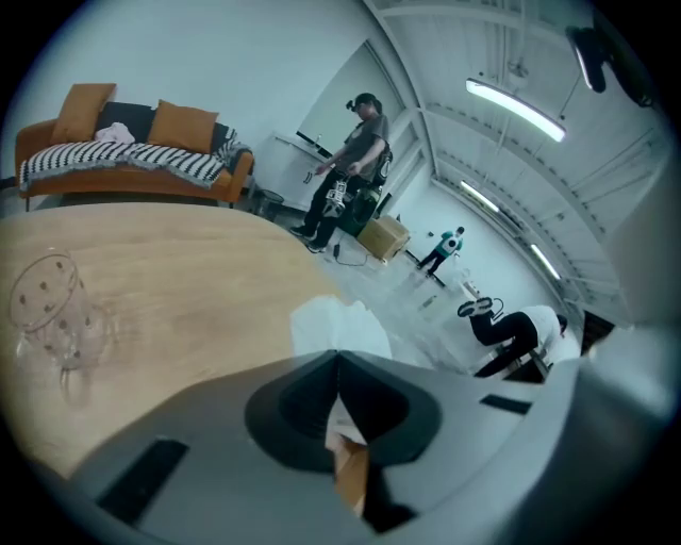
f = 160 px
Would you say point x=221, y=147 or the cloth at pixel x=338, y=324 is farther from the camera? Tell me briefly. Looks like point x=221, y=147.
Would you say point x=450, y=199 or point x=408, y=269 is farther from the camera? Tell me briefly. Looks like point x=450, y=199.
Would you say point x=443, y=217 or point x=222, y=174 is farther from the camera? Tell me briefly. Looks like point x=443, y=217.
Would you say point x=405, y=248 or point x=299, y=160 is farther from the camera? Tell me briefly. Looks like point x=405, y=248.
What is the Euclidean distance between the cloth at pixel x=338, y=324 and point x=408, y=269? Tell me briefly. Just about 349 cm.
